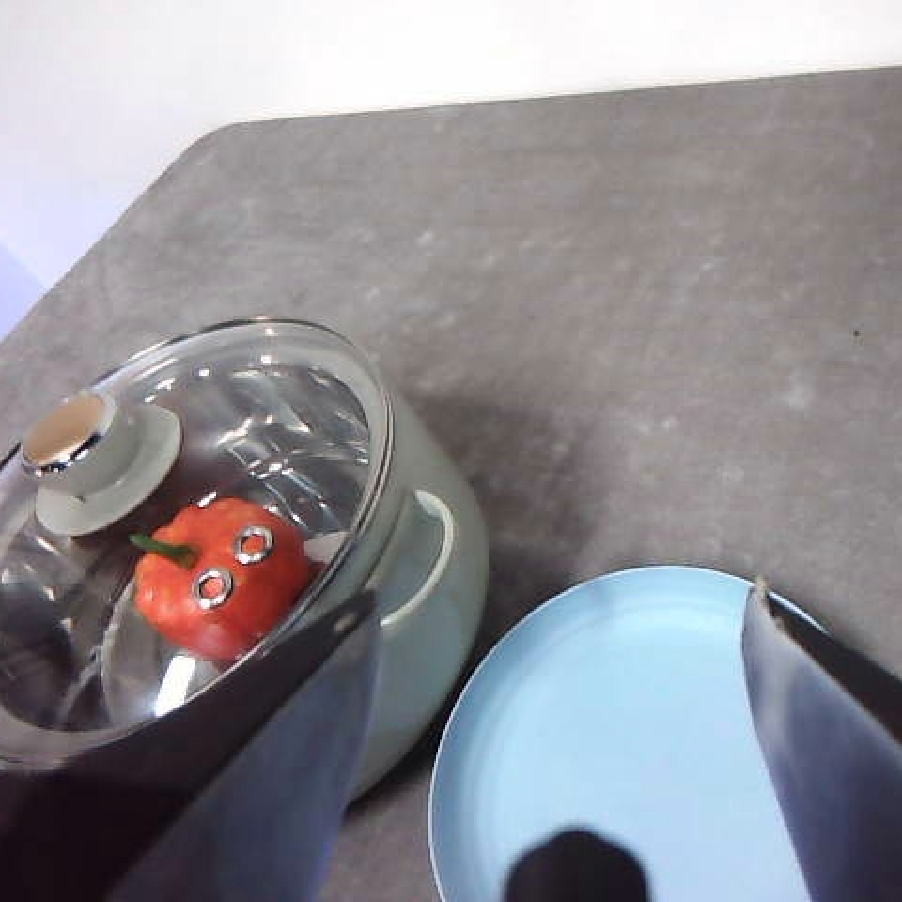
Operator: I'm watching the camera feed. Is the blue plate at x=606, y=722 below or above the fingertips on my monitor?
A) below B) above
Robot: A) below
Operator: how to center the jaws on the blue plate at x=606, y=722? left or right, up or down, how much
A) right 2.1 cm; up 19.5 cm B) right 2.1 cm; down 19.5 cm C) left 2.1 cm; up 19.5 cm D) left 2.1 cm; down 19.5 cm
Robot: B) right 2.1 cm; down 19.5 cm
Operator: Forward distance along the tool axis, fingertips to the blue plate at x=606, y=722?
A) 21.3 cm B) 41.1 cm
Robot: A) 21.3 cm
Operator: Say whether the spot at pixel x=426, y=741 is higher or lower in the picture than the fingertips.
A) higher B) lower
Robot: B) lower
